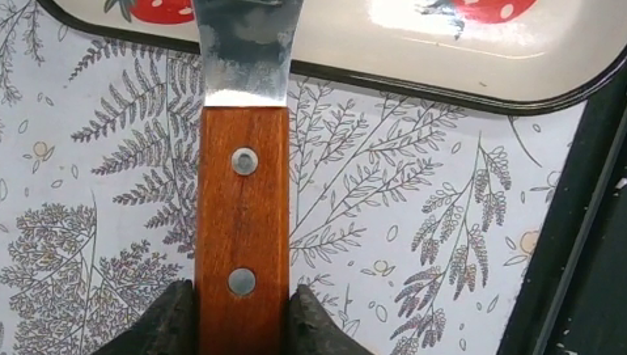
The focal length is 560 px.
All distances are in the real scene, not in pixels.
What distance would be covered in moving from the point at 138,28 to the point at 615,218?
22.9 centimetres

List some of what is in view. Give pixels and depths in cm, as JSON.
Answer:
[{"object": "scraper", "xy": [244, 233], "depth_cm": 13.3}]

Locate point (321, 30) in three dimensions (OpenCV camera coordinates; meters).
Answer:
(0.002, -0.063, 0.254)

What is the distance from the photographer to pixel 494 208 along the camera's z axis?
26.2 centimetres

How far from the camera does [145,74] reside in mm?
265

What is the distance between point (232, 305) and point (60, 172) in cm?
18.4

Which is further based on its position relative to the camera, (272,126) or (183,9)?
(183,9)

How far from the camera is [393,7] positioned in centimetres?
25.1

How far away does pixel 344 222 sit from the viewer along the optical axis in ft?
0.88

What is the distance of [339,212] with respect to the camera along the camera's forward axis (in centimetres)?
26.7

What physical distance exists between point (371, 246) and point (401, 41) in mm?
93

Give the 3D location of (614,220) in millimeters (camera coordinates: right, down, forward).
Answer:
(129, 19, 258)

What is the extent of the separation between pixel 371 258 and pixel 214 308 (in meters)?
0.15

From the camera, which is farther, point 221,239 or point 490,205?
point 490,205

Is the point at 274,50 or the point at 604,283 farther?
the point at 604,283

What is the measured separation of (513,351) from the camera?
0.27 meters

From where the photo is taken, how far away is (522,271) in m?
0.27

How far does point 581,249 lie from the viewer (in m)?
0.26
